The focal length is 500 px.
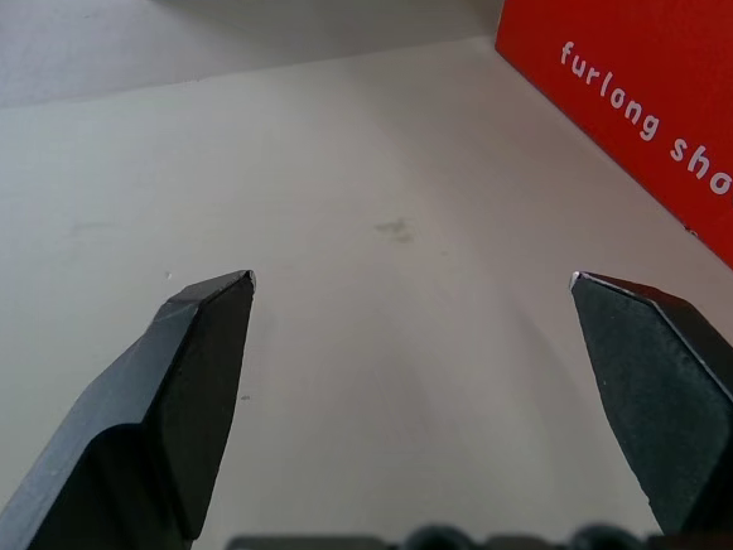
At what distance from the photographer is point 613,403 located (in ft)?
0.278

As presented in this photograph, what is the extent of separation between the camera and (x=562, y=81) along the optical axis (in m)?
0.199

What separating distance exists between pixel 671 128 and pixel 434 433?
127 mm

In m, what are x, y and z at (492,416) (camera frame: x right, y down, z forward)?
(0.030, 0.034, 0.120)

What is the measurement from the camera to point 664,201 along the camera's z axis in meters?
0.170

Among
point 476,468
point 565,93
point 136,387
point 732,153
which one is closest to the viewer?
point 136,387

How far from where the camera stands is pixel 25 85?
0.197 meters

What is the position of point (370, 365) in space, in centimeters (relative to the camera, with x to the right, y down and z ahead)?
(0.1, 2.3, 12.7)

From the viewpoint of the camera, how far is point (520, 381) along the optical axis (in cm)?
12.6

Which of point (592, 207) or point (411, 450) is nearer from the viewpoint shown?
point (411, 450)

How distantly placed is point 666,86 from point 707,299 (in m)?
0.070

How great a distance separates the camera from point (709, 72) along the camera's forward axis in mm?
143

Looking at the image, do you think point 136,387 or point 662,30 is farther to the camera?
point 662,30

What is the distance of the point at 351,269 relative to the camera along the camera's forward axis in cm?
14.7

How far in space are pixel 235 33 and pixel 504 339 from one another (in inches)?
7.57

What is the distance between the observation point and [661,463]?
0.071 metres

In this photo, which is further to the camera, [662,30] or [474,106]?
[474,106]

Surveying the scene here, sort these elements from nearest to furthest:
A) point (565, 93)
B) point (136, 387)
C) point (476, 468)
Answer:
1. point (136, 387)
2. point (476, 468)
3. point (565, 93)

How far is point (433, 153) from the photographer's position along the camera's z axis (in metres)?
0.186

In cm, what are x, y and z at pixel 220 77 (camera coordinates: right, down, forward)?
(-6.1, -8.3, 20.8)

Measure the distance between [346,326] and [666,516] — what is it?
0.082m

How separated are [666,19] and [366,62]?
12.0 centimetres

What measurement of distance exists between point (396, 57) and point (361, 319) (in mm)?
147
